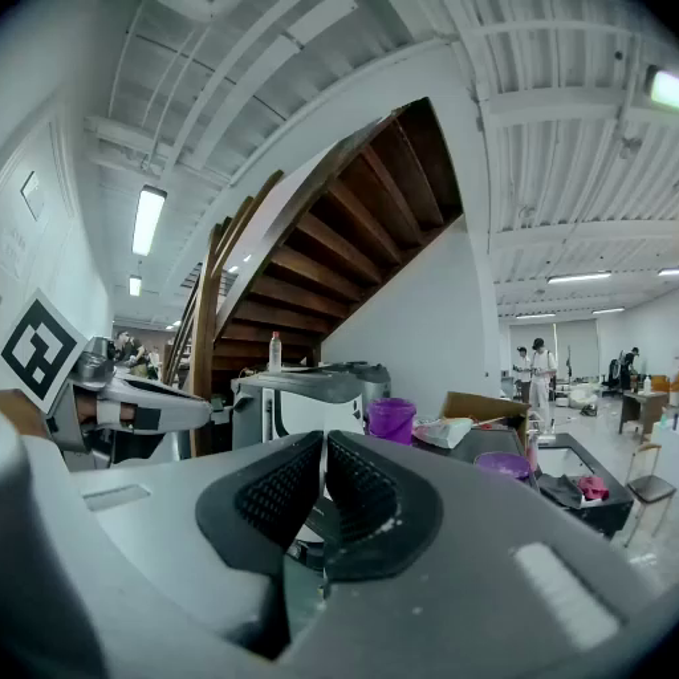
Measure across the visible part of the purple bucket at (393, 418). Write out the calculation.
True size: about 14.4 cm
Edge pixels: (368, 416), (413, 423)
Size in pixels = sqrt((413 - 368)^2 + (423 - 416)^2) = 46 px
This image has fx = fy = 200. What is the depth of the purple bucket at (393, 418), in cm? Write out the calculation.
Depth = focal length * true size / size in pixels = 200 * 14.4 / 46 = 62.6 cm
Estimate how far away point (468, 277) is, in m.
1.546
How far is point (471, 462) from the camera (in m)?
0.467
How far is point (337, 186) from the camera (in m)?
1.023
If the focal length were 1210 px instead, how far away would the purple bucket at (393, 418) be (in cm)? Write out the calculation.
Depth = focal length * true size / size in pixels = 1210 * 14.4 / 46 = 378.8 cm
